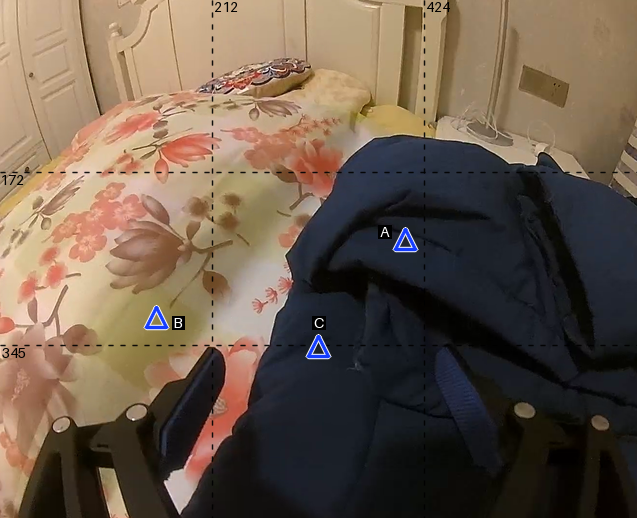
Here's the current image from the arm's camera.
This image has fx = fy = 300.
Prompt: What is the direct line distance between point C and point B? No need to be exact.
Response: About 4 inches.

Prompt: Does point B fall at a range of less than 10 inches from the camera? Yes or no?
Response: Yes.

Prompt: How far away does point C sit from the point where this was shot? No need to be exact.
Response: About 5 inches.

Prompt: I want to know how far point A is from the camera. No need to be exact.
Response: About 5 inches.

